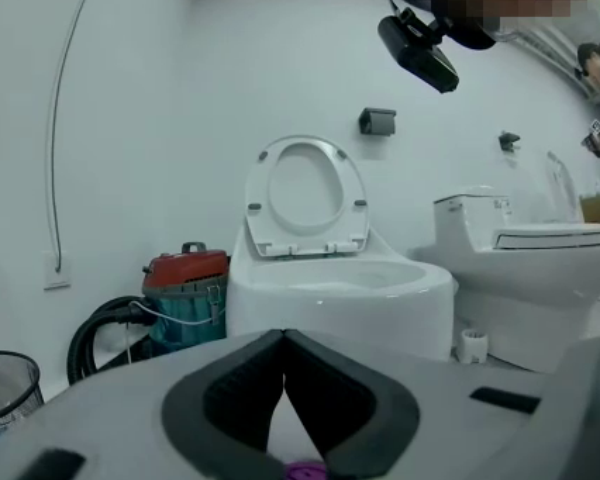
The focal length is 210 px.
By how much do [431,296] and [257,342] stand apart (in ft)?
0.679

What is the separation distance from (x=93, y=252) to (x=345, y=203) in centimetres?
78.4

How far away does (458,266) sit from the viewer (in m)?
0.753

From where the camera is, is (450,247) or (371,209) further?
(371,209)

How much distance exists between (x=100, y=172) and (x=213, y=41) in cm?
109.6

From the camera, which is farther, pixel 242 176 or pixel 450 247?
pixel 242 176

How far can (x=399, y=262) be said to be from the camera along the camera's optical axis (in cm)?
43.8

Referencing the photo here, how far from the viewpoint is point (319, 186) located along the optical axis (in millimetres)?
673

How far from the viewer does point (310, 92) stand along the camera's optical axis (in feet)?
3.246

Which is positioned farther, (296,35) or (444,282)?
(296,35)

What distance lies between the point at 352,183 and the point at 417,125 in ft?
2.667

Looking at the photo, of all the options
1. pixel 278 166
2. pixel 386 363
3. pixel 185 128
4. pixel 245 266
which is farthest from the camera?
pixel 185 128

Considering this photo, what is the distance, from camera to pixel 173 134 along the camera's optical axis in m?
0.918

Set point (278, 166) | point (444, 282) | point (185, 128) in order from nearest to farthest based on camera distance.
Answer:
point (444, 282) → point (278, 166) → point (185, 128)

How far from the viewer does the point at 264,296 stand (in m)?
0.239

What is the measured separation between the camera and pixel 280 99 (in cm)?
97.5

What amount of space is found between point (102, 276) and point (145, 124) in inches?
25.74

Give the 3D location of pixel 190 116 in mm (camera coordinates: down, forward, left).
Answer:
(-652, 925, 566)

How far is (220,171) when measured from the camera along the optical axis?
3.128 feet

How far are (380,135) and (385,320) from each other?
1.104 m

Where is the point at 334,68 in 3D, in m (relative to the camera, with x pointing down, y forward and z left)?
(-0.972, 0.998, -0.215)

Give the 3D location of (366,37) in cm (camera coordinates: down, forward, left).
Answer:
(-129.1, 101.6, -46.2)

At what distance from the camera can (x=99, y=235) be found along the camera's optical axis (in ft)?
1.641
